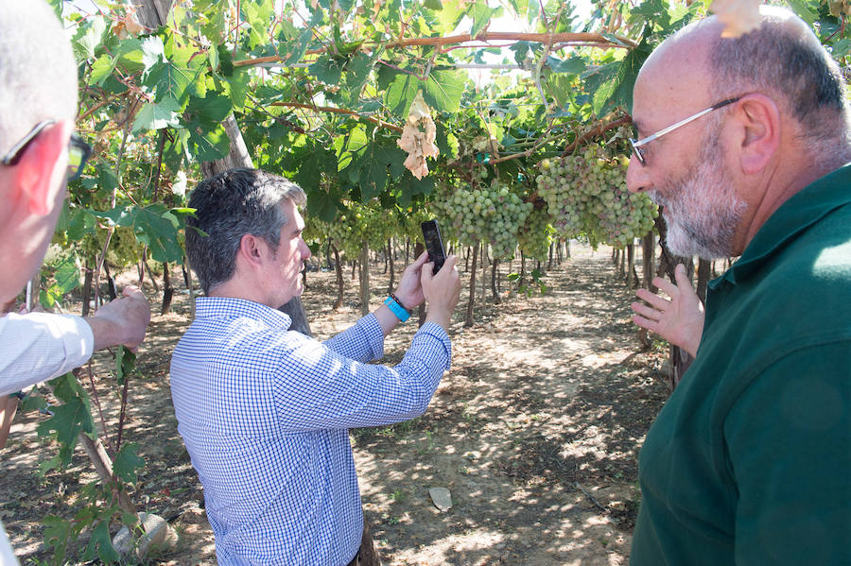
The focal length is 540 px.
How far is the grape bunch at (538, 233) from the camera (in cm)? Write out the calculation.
Edges: (544, 205), (529, 258)
True span: about 31.3 cm
Span in the image = sqrt((544 - 529)^2 + (258 - 205)^2) = 55 px
Depth = focal length * true span / span in the image = 540 * 31.3 / 55 = 307.3 cm
